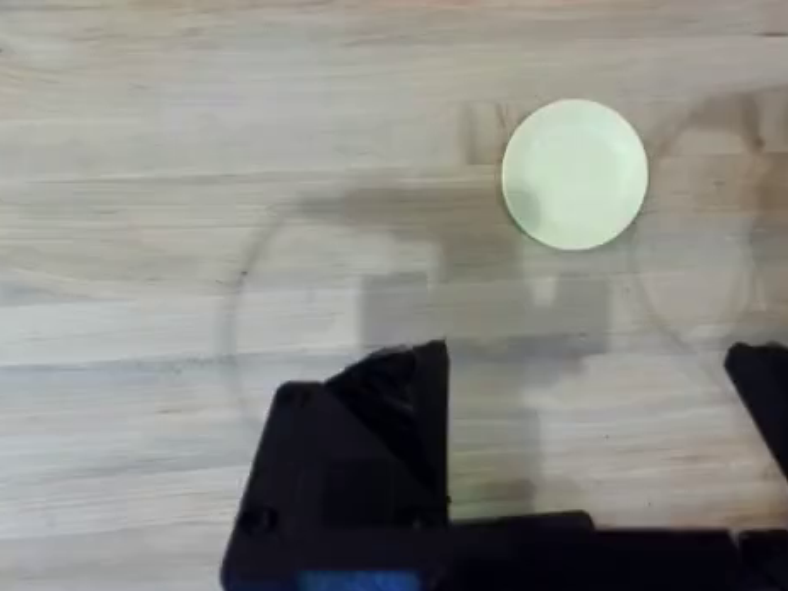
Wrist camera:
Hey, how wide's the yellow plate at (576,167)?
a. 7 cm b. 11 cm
b
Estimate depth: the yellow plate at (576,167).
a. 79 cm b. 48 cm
b
